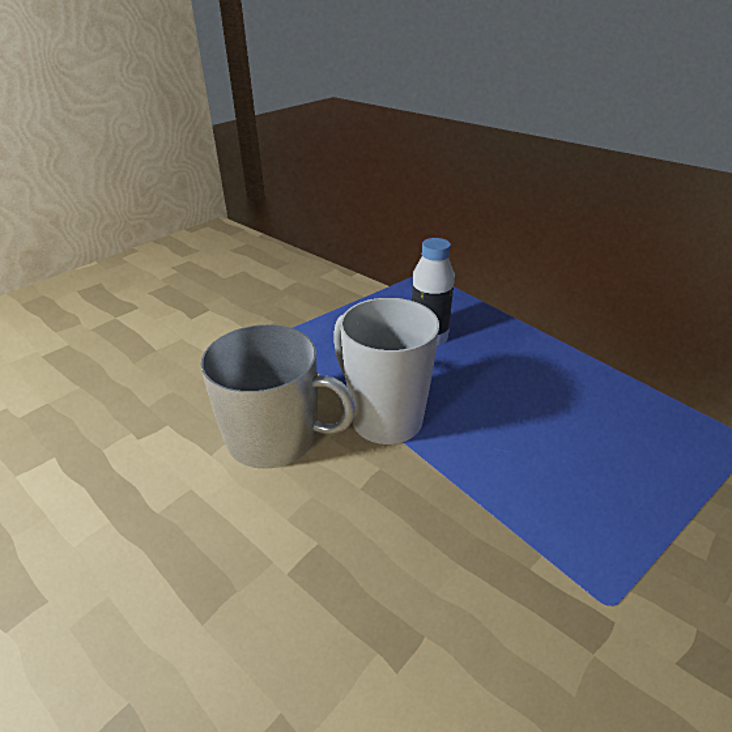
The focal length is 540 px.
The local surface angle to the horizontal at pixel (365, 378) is 87°.
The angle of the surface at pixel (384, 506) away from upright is 90°.
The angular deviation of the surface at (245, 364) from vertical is 3°.
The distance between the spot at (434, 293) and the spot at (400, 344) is 9.8 centimeters.
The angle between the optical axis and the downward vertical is 52°.
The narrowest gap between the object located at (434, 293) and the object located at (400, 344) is 9.4 centimeters.
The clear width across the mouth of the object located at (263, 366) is 9.5 centimeters.
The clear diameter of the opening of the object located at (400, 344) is 8.2 centimeters.
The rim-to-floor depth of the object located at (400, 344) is 11.0 centimeters.
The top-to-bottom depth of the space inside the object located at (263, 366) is 9.3 centimeters.
